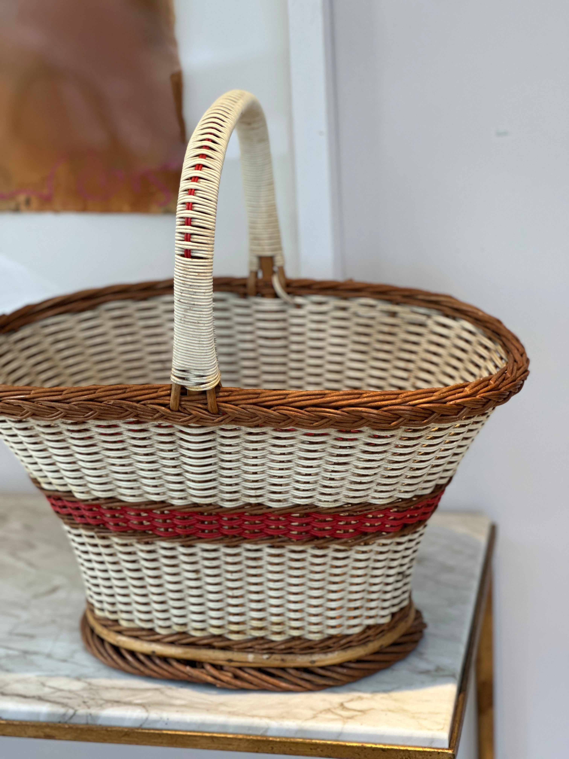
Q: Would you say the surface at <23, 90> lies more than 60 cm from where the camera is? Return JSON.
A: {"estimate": true}
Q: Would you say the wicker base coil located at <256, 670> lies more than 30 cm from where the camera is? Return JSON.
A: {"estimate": true}
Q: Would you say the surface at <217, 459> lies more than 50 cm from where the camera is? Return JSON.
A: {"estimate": true}
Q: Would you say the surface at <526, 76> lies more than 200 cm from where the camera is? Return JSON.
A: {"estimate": false}
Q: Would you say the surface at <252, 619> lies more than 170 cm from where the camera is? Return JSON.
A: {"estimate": false}
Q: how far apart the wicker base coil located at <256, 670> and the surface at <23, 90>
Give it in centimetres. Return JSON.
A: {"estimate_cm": 61.2}
